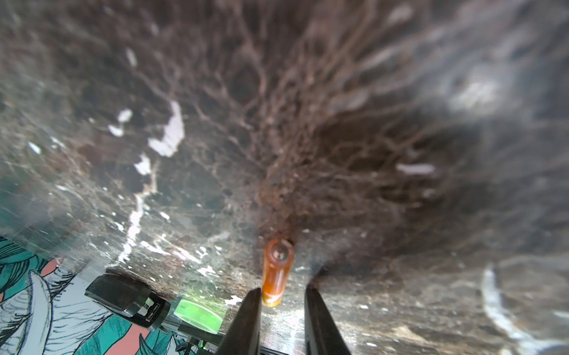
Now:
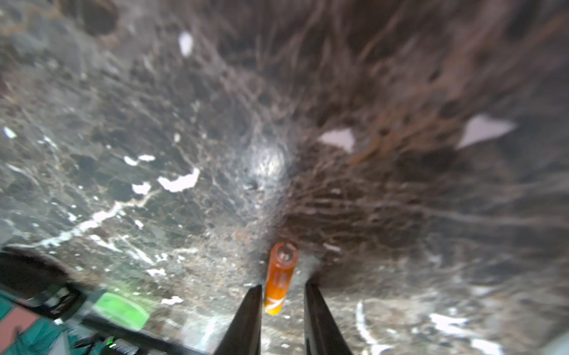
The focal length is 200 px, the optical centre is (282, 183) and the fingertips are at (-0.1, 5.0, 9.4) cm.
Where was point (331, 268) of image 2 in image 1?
[421, 213]
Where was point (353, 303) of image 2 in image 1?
[474, 271]
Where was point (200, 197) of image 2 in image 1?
[198, 150]
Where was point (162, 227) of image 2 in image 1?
[185, 213]
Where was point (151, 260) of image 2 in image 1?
[195, 258]
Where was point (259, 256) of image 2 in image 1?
[300, 222]
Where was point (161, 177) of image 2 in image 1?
[150, 139]
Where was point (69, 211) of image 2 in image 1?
[114, 220]
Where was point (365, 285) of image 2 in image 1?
[499, 232]
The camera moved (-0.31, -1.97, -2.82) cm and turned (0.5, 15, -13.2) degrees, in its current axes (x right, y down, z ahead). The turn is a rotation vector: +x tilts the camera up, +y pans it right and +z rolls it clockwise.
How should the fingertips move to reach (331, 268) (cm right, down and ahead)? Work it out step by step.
In image 1: (421, 213)
Lens distortion: small, but non-square pixels can throw off triangulation
Depth ≈ 8.1 cm
Right of the camera ≈ 2.0 cm
Down from the camera ≈ 3.2 cm
From the fingertips = (right, down, depth) − fingertips = (2.0, 3.2, 8.1) − (-0.1, 5.0, 9.4) = (2.1, -1.8, -1.3) cm
Would closing now pinch that exact spot? no
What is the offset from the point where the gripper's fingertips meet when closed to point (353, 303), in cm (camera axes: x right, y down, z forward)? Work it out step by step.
In image 1: (474, 271)
Lens distortion: small
Corrected for the turn = (474, 271) rotated by (-0.5, -15, 13.2) degrees = (373, 288)
Shift in x = 373 − 353 = 20 px
Pixels from centre = 373 − 282 = 91 px
Depth = (focal length × move right − pixels from centre × move ahead) / shift = (200 × (-0.31) − 91 × (-2.82)) / 20 = (-62 − (-256.62)) / 20 = 194.62 / 20 = 9.7 cm
Right of the camera ≈ 3.5 cm
Down from the camera ≈ 5.5 cm
From the fingertips = (right, down, depth) − fingertips = (3.5, 5.5, 9.7) − (-0.1, 5.0, 9.4) = (3.6, 0.5, 0.3) cm
Would closing now pinch that exact spot? maybe
